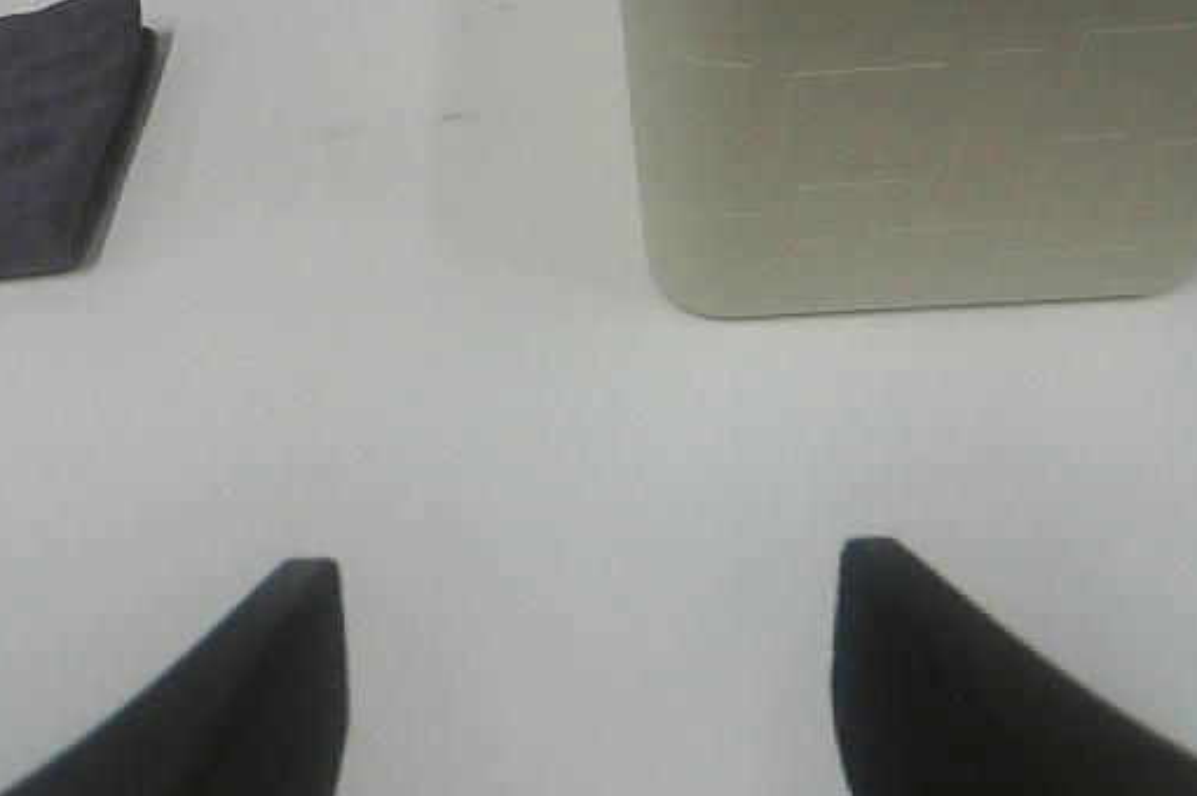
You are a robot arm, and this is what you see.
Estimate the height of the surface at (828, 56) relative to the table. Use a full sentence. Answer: The surface at (828, 56) is 13.3 centimetres above the table.
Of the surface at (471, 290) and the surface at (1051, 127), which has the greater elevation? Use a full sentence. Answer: The one that's higher is the surface at (1051, 127).
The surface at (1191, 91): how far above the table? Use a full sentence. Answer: Relative to the table, the height of the surface at (1191, 91) is 10.9 centimetres.
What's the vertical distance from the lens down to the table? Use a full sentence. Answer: The lens's height over the table is 35.4 centimetres.
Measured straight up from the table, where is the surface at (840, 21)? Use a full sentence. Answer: The surface at (840, 21) is 14.6 centimetres above the table.
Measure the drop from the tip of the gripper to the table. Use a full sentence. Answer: The fingertips are 24.1 centimetres off the table.
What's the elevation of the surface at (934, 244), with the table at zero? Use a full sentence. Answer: The surface at (934, 244) is 4.4 centimetres above the table.
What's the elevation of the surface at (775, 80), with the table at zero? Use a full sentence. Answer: The surface at (775, 80) is 12.5 centimetres above the table.
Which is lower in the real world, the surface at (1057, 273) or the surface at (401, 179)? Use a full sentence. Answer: The one that's lower is the surface at (401, 179).
